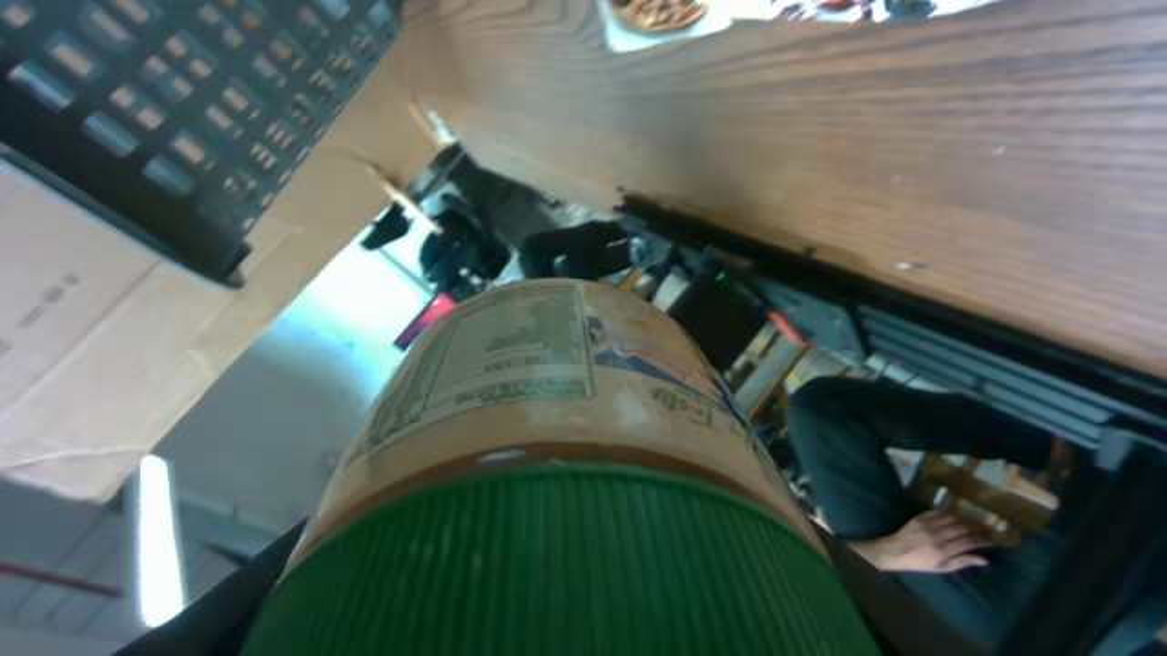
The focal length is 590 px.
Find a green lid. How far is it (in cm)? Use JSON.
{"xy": [566, 556], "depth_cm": 5.5}
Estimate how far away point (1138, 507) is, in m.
0.287
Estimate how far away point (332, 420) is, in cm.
404.3
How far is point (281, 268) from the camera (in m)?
0.850
